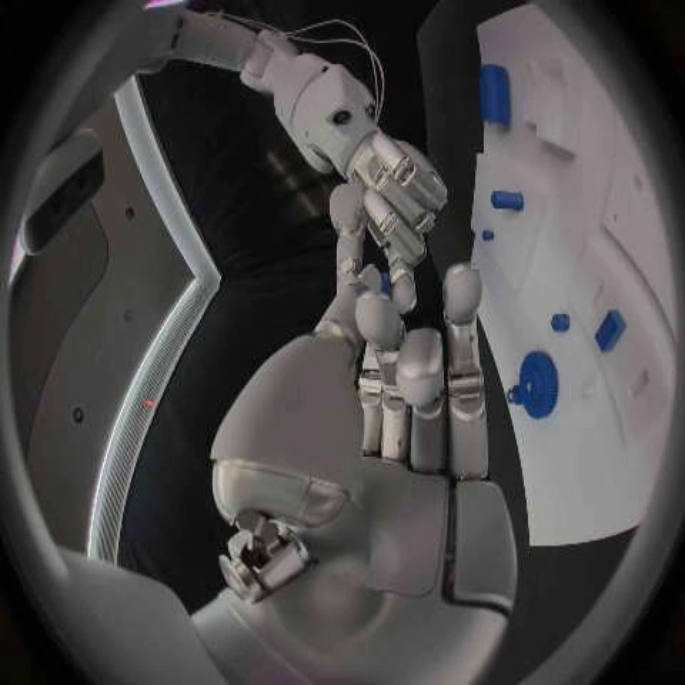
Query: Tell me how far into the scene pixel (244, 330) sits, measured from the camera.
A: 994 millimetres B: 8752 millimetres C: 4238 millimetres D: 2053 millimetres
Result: A
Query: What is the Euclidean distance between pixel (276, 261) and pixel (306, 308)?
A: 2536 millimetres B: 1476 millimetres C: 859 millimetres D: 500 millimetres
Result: D
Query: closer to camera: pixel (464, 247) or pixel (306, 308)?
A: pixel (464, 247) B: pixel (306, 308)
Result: A
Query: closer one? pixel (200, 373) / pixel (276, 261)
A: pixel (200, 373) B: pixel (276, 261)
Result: A
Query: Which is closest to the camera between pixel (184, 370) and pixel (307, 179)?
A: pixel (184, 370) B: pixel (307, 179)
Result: B
